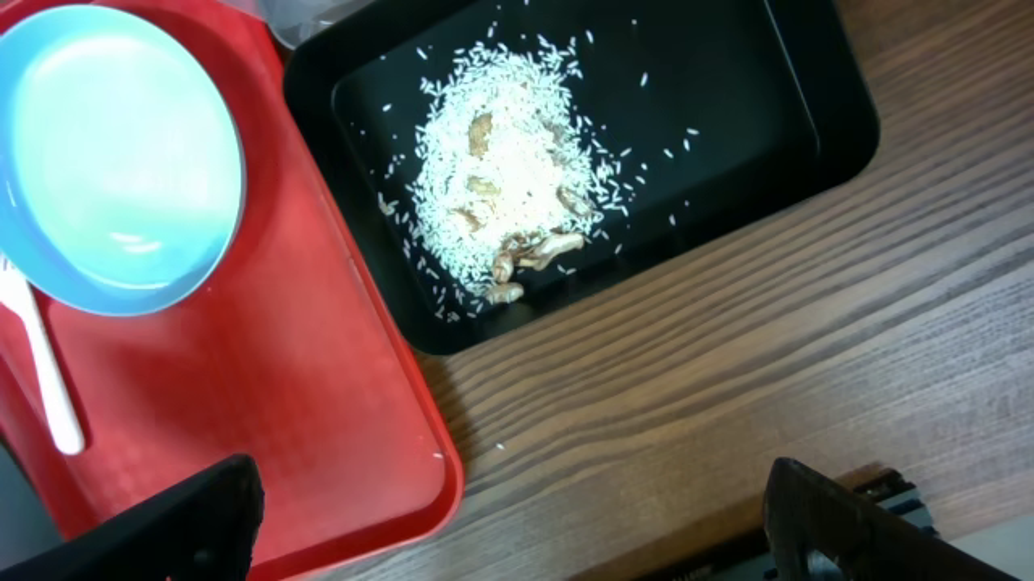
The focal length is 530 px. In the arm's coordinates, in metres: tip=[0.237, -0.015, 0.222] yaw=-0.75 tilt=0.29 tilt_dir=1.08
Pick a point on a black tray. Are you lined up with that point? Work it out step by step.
Black tray: at (748, 58)
Where the gripper would land: (542, 290)
Offset right in the image ≈ 0.112 m
Offset up in the image ≈ 0.132 m
Image right, in the arm's axes = (cos(yaw), sin(yaw)) = (cos(-0.75), sin(-0.75)) = (0.732, -0.682)
Image up, in the arm's axes = (-sin(yaw), cos(yaw)) = (0.682, 0.732)
Move = offset right × image right + offset up × image up = 0.112 × (0.732, -0.682) + 0.132 × (0.682, 0.732) = (0.172, 0.020) m
Goal = tip + move = (0.237, -0.015) + (0.172, 0.020) = (0.409, 0.005) m
Distance to move = √(0.172² + 0.020²) = 0.173 m
Lined up (within 0.02 m)? 0.173 ≥ 0.02, so no
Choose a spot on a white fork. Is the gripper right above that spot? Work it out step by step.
White fork: at (62, 436)
Where the gripper would land: (542, 290)
Offset right in the image ≈ -0.338 m
Offset up in the image ≈ -0.113 m
Image right, in the arm's axes = (cos(yaw), sin(yaw)) = (cos(-0.75), sin(-0.75)) = (0.732, -0.682)
Image up, in the arm's axes = (-sin(yaw), cos(yaw)) = (0.682, 0.732)
Move = offset right × image right + offset up × image up = -0.338 × (0.732, -0.682) + (-0.113) × (0.682, 0.732) = (-0.324, 0.148) m
Goal = tip + move = (0.237, -0.015) + (-0.324, 0.148) = (-0.087, 0.133) m
Distance to move = √((-0.324)² + 0.148²) = 0.356 m
Lined up (within 0.02 m)? 0.356 ≥ 0.02, so no
